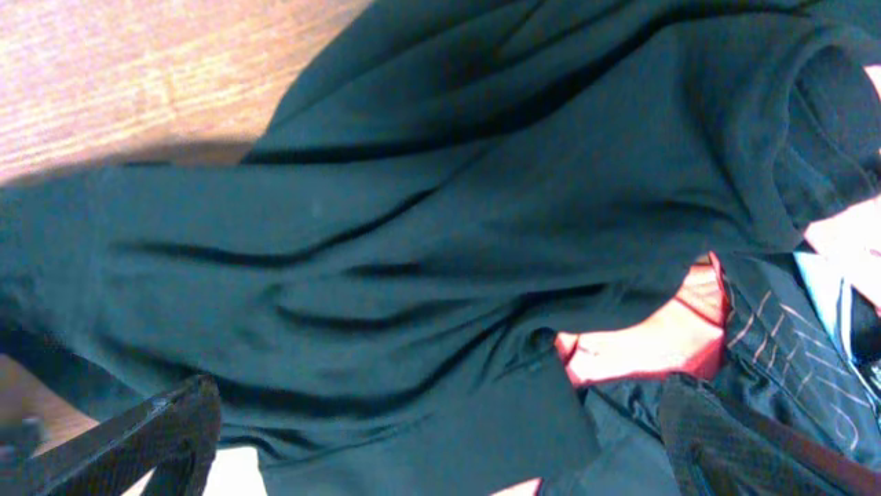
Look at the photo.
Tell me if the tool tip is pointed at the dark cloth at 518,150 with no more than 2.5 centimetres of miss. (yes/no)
No
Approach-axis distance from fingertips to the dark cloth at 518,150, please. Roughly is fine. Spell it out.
Twenty centimetres
